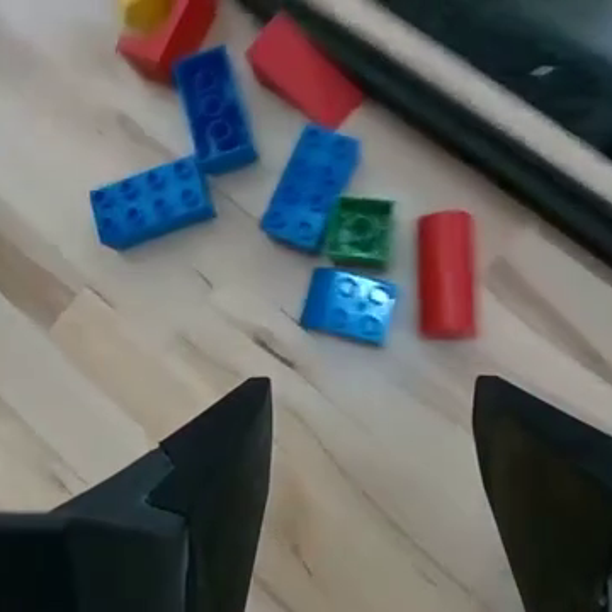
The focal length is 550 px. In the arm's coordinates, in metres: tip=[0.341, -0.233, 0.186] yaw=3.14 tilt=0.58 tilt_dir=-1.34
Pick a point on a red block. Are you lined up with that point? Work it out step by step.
Red block: at (298, 73)
Spot straight below the gripper: (389, 414)
Offset right in the image ~ -0.044 m
Offset up in the image ~ 0.184 m
Image right, in the arm's axes = (cos(yaw), sin(yaw)) = (cos(3.14), sin(3.14)) = (-1.000, 0.002)
Image up, in the arm's axes = (-sin(yaw), cos(yaw)) = (-0.002, -1.000)
Move = offset right * image right + offset up * image up = -0.044 * (-1.000, 0.002) + 0.184 * (-0.002, -1.000) = (0.044, -0.184) m
Goal = tip + move = (0.341, -0.233) + (0.044, -0.184) = (0.385, -0.417) m
Length of the move = sqrt(0.044**2 + (-0.184)**2) = 0.189 m
Lined up (within 0.02 m)? 0.189 >= 0.02, so no
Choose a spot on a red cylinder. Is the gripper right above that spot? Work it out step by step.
Red cylinder: at (446, 228)
Spot straight below the gripper: (389, 414)
Offset right in the image ~ 0.031 m
Offset up in the image ~ 0.088 m
Image right, in the arm's axes = (cos(yaw), sin(yaw)) = (cos(3.14), sin(3.14)) = (-1.000, 0.002)
Image up, in the arm's axes = (-sin(yaw), cos(yaw)) = (-0.002, -1.000)
Move = offset right * image right + offset up * image up = 0.031 * (-1.000, 0.002) + 0.088 * (-0.002, -1.000) = (-0.031, -0.088) m
Goal = tip + move = (0.341, -0.233) + (-0.031, -0.088) = (0.310, -0.321) m
Length of the move = sqrt((-0.031)**2 + (-0.088)**2) = 0.093 m
Lined up (within 0.02 m)? 0.093 >= 0.02, so no
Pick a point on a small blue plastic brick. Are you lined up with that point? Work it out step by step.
Small blue plastic brick: at (215, 107)
Spot straight below the gripper: (389, 414)
Offset right in the image ~ -0.091 m
Offset up in the image ~ 0.167 m
Image right, in the arm's axes = (cos(yaw), sin(yaw)) = (cos(3.14), sin(3.14)) = (-1.000, 0.002)
Image up, in the arm's axes = (-sin(yaw), cos(yaw)) = (-0.002, -1.000)
Move = offset right * image right + offset up * image up = -0.091 * (-1.000, 0.002) + 0.167 * (-0.002, -1.000) = (0.091, -0.167) m
Goal = tip + move = (0.341, -0.233) + (0.091, -0.167) = (0.432, -0.400) m
Length of the move = sqrt(0.091**2 + (-0.167)**2) = 0.190 m
Lined up (within 0.02 m)? 0.190 >= 0.02, so no
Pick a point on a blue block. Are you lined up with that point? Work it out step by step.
Blue block: at (155, 203)
Spot straight below the gripper: (389, 414)
Offset right in the image ~ -0.123 m
Offset up in the image ~ 0.112 m
Image right, in the arm's axes = (cos(yaw), sin(yaw)) = (cos(3.14), sin(3.14)) = (-1.000, 0.002)
Image up, in the arm's axes = (-sin(yaw), cos(yaw)) = (-0.002, -1.000)
Move = offset right * image right + offset up * image up = -0.123 * (-1.000, 0.002) + 0.112 * (-0.002, -1.000) = (0.123, -0.112) m
Goal = tip + move = (0.341, -0.233) + (0.123, -0.112) = (0.464, -0.345) m
Length of the move = sqrt(0.123**2 + (-0.112)**2) = 0.166 m
Lined up (within 0.02 m)? 0.166 >= 0.02, so no
